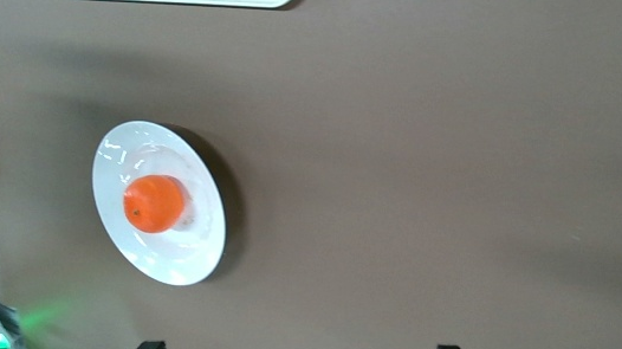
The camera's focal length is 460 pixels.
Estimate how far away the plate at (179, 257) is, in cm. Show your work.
Real span ≈ 22.1 cm
Opposite edges: (120, 126), (197, 280)
Span in the image = √((197 - 120)² + (280 - 126)²) = 172 px
Depth = focal length · real span / span in the image = 460 · 22.1 / 172 = 59.1 cm
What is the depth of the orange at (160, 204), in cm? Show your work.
Real span ≈ 7.2 cm
Opposite edges: (123, 204), (183, 204)
Span in the image = 183 - 123 = 60 px
Depth = focal length · real span / span in the image = 460 · 7.2 / 60 = 55.2 cm
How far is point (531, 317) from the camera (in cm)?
46.4
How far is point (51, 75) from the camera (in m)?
0.652
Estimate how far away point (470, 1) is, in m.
0.401
